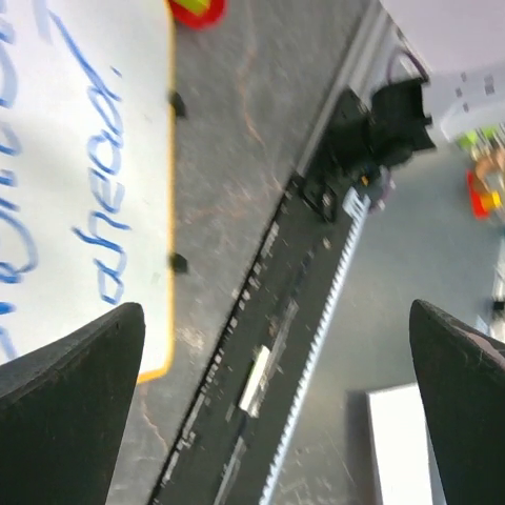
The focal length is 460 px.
In the photo, does the whiteboard near (x=2, y=200) appear to the left of the hand? (yes/no)
yes
Give the along-axis distance from the fingertip plane to the whiteboard near (x=2, y=200). (in cm)
7.6
